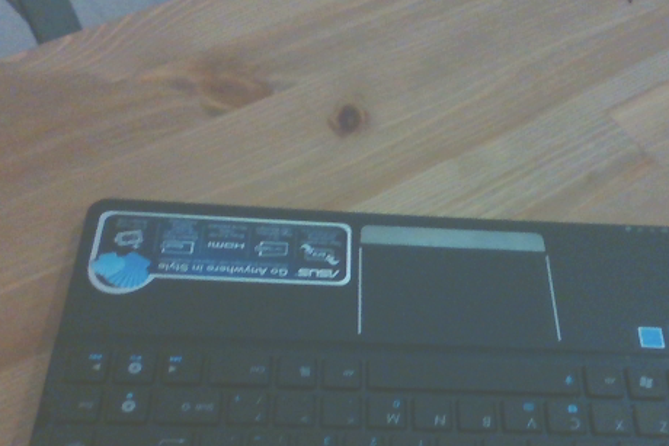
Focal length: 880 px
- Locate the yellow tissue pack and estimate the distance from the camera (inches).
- Not in view
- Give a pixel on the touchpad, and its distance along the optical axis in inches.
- (x=454, y=297), 14.5 inches
